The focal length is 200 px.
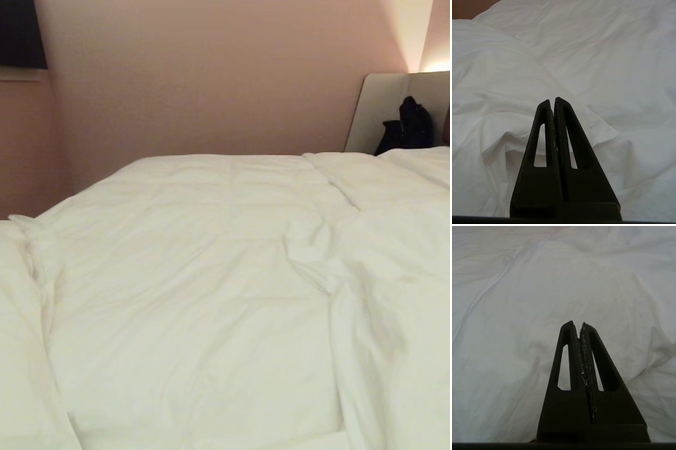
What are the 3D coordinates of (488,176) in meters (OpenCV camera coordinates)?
(-0.083, 0.072, 0.215)

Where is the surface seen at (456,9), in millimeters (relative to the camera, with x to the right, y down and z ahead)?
(-1249, -1207, 2219)

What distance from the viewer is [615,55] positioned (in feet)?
1.414

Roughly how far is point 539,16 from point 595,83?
52.9 cm

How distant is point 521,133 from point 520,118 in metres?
0.020

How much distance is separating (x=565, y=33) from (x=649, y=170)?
0.427 meters

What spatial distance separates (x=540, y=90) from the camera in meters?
0.293

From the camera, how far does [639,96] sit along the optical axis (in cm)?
38.6

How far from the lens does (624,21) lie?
62.1 centimetres

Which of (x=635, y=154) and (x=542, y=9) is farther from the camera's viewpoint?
(x=542, y=9)

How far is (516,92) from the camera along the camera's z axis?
0.273 m

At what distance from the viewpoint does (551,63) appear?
17.04 inches

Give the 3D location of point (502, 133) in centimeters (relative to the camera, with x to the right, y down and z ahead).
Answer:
(-7.2, 2.5, 22.7)

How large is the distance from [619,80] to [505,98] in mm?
224

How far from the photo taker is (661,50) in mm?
444

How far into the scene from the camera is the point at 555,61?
1.436ft

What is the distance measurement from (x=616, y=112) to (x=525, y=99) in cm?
17.3

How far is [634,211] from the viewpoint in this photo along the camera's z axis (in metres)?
0.338

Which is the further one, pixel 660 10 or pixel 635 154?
pixel 660 10

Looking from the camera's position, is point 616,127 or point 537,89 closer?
point 537,89

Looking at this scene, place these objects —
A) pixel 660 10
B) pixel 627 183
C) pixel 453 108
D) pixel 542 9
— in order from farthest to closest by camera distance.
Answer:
pixel 542 9 → pixel 660 10 → pixel 627 183 → pixel 453 108

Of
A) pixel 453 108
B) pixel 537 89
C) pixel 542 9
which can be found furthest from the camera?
pixel 542 9

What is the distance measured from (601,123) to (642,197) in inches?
5.40
